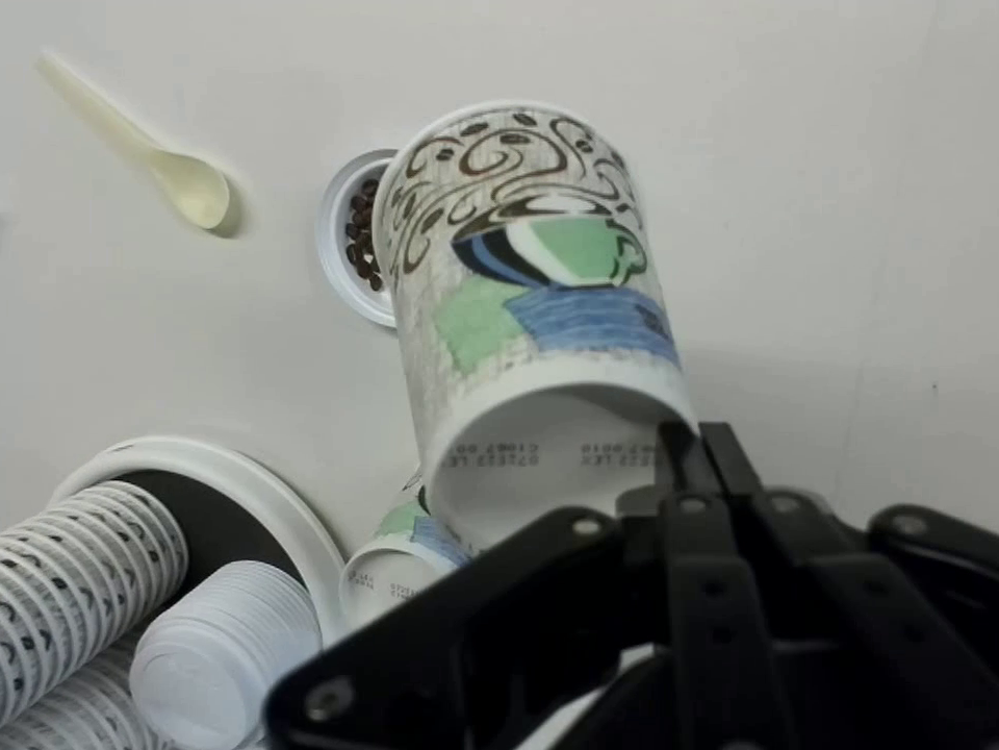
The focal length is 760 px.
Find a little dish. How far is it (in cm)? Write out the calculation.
Position in the image: (335, 230)
Edges: (355, 311), (356, 157)
Size in pixels = sqrt((356 - 355)**2 + (311 - 157)**2) = 154 px
Actual size ~ 8.2 cm
Depth = focal length * actual size / size in pixels = 760 * 8.2 / 154 = 40.5 cm
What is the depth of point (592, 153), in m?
0.215
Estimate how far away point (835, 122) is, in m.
0.354
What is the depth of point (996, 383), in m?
0.368
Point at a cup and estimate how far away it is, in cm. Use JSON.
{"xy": [526, 240], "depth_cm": 17.7}
